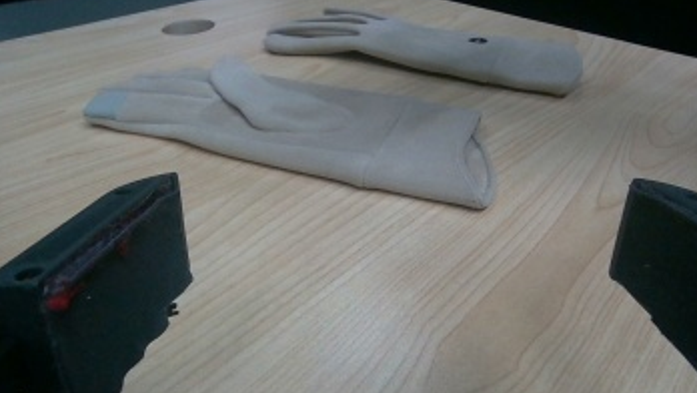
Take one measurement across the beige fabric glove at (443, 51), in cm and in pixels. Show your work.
True size ≈ 24.1 cm
Edges: (277, 26), (582, 72)
Apparent size = sqrt((582 - 277)^2 + (72 - 26)^2) = 308 px
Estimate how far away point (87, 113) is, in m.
0.261
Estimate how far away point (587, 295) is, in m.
0.160
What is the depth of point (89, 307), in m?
0.061
